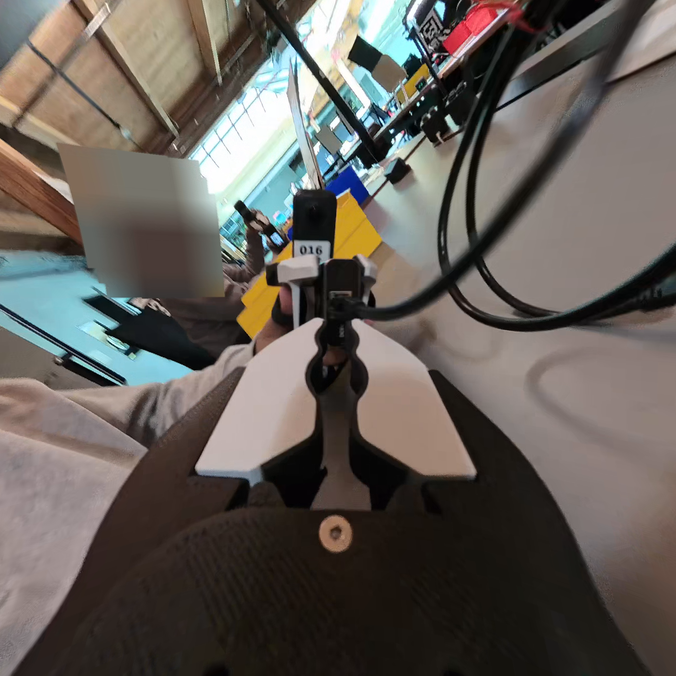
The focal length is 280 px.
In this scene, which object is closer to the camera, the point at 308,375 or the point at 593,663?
the point at 593,663

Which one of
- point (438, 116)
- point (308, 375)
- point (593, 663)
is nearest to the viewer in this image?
point (593, 663)

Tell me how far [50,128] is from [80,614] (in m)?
4.970

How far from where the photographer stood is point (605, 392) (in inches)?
5.09

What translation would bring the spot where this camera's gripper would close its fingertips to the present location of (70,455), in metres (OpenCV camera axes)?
(-0.260, 0.121, 0.131)

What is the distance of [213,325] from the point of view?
3.785 feet

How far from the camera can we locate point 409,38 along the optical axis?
5.788 ft

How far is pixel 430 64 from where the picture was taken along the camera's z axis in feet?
6.052

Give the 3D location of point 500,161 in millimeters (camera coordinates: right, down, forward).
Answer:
(206, -224, 361)

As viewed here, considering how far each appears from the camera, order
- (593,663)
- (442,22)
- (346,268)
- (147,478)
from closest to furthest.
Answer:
1. (593,663)
2. (147,478)
3. (346,268)
4. (442,22)

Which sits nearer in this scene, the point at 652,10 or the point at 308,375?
the point at 308,375

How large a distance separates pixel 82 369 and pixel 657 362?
1086 mm

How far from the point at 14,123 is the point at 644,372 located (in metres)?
4.317

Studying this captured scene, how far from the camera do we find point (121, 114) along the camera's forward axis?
13.694 ft

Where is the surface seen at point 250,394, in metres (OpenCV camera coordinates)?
(-0.026, 0.017, 0.085)

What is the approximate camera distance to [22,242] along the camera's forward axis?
170.77 inches

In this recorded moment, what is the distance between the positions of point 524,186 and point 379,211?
657 millimetres

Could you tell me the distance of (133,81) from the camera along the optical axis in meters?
3.749

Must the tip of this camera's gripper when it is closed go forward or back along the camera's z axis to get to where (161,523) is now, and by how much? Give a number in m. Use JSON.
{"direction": "back", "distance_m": 0.091}

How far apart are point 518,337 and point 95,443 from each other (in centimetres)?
42.5

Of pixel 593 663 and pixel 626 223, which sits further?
pixel 626 223

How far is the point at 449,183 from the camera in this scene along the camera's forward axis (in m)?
0.175

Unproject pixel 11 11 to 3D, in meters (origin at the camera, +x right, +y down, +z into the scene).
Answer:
(-1.667, -1.666, 1.448)

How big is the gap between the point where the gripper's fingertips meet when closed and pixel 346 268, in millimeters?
41

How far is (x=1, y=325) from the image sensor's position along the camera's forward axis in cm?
314.1

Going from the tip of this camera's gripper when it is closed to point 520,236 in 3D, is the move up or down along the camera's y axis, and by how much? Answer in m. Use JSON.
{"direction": "up", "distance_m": 0.080}
